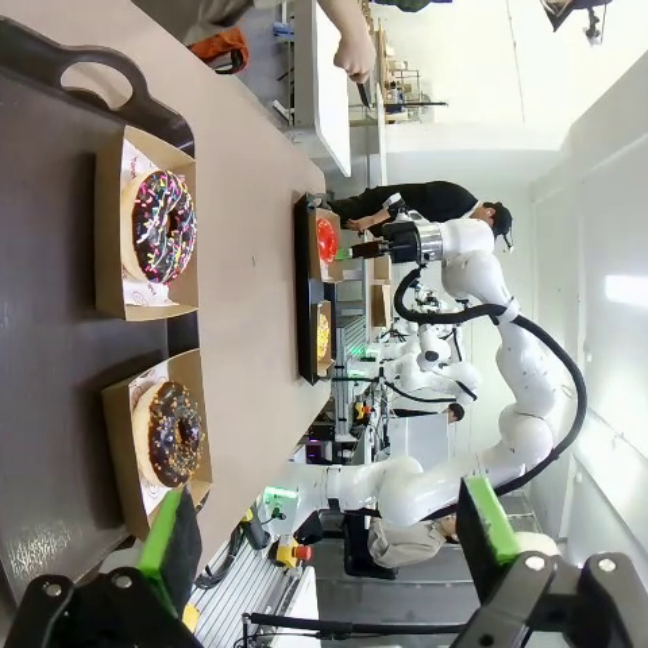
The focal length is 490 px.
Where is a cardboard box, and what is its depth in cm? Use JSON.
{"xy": [323, 307], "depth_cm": 105.2}
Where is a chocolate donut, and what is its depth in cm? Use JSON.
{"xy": [164, 212], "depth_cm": 36.9}
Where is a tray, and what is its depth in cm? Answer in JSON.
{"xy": [34, 358], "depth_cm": 27.8}
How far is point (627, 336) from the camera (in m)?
2.99
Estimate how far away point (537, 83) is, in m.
3.87
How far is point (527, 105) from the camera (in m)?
3.91
